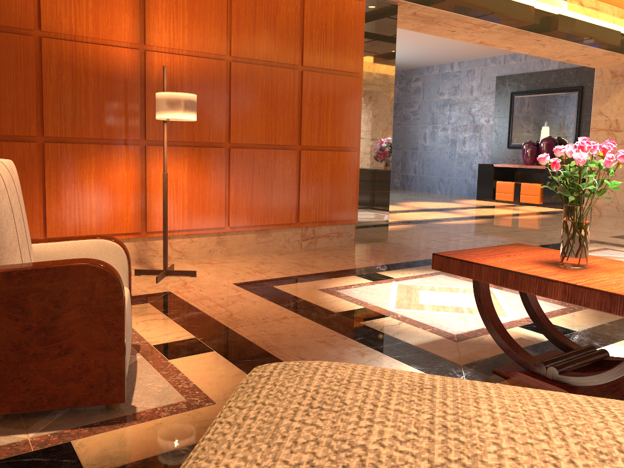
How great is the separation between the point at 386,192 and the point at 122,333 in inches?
185

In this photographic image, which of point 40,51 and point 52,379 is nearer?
point 52,379

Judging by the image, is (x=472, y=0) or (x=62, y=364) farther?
(x=472, y=0)

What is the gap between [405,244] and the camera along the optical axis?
643cm

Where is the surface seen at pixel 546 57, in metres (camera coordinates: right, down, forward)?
(3.98, -3.00, 9.31)

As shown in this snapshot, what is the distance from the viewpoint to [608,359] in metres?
2.64

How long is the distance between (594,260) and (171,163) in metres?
3.52

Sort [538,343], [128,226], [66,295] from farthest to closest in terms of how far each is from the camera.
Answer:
[128,226] > [538,343] > [66,295]

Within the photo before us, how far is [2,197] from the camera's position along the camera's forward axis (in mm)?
2152

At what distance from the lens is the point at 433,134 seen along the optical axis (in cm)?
1517

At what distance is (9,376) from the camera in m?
2.05

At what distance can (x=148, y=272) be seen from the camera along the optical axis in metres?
4.50

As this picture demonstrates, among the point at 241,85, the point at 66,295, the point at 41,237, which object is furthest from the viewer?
the point at 241,85

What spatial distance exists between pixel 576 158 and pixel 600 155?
238 millimetres

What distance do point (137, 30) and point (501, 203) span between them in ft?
31.4

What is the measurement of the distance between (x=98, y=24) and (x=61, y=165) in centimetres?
117

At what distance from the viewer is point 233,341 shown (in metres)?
3.03

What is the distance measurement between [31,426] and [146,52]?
136 inches

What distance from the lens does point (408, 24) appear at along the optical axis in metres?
7.20

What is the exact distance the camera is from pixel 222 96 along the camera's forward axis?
5110mm

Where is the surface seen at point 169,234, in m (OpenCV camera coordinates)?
(-1.29, 0.00, 5.03)

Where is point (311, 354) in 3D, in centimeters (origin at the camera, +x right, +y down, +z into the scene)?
(0, 62, 287)

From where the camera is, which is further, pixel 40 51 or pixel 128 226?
pixel 128 226
